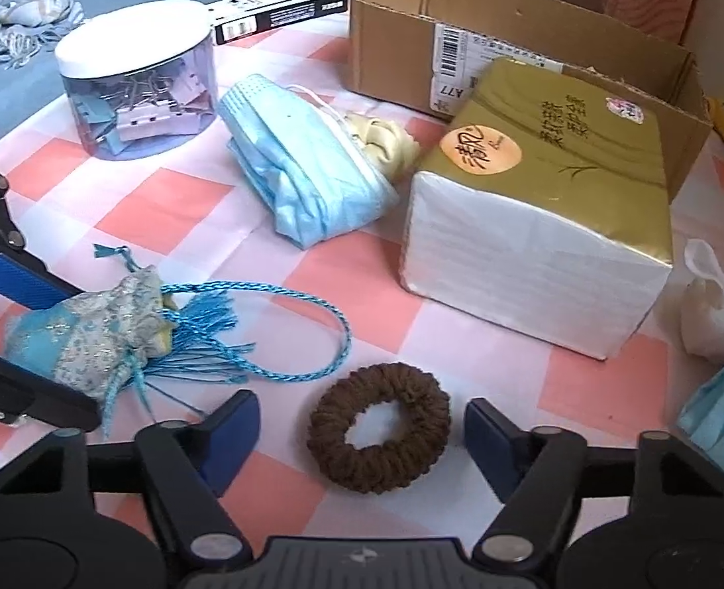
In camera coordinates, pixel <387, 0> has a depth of 30.2 cm.
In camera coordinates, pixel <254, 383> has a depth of 17.2 cm.
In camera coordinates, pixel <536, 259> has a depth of 16.2 cm.
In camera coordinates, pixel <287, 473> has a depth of 15.1 cm.
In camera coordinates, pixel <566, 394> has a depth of 17.4 cm.
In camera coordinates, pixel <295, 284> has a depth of 20.4 cm.
